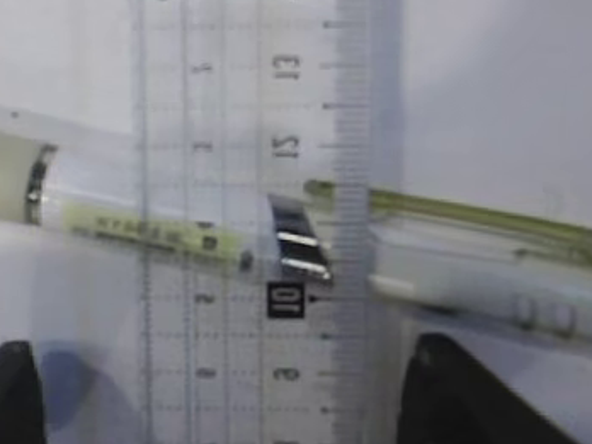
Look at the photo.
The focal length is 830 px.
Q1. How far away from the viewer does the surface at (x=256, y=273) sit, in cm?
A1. Approximately 11.1 centimeters.

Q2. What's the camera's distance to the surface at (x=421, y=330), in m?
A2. Its depth is about 0.124 meters.

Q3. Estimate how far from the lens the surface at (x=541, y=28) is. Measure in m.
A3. Depth: 0.117 meters.

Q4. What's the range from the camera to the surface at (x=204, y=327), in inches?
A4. Around 4.4 inches.

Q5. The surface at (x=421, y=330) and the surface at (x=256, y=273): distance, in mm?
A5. Straight line: 28 millimeters.

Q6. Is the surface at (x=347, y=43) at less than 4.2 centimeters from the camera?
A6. No

